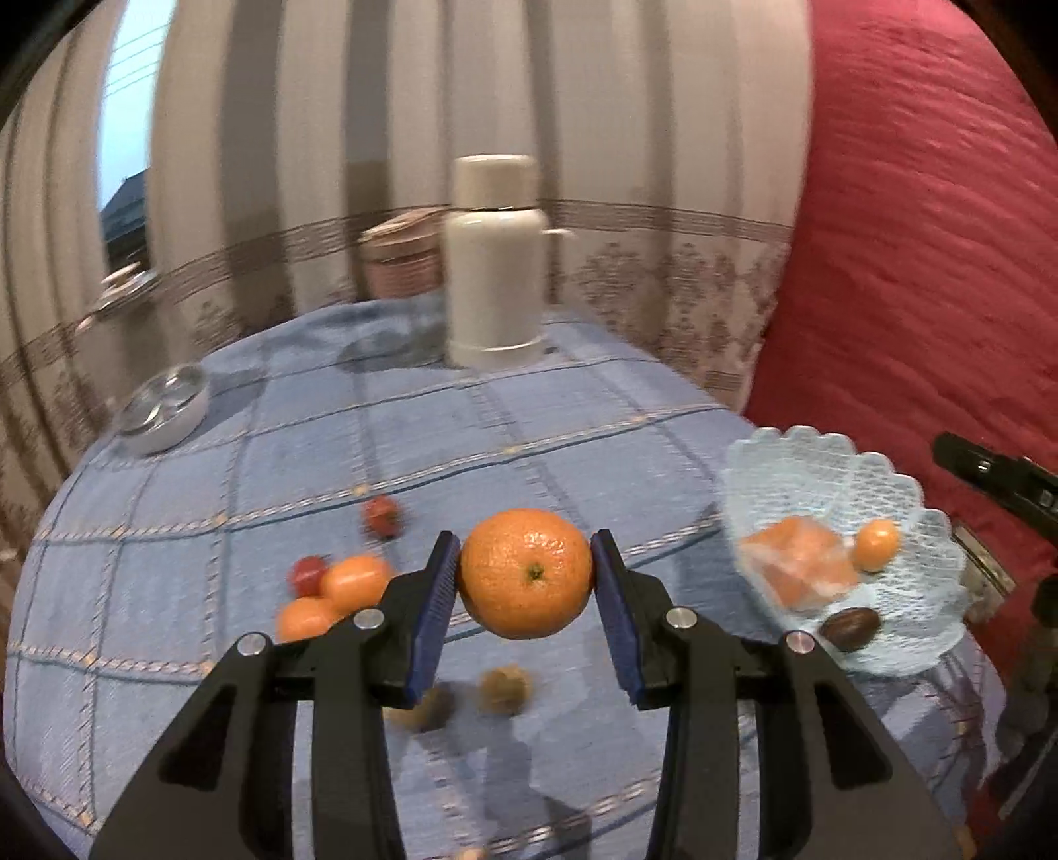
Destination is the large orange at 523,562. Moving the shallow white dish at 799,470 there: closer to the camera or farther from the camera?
Closer.
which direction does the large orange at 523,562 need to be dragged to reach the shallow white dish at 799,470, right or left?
Right.
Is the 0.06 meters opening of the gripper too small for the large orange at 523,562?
No.
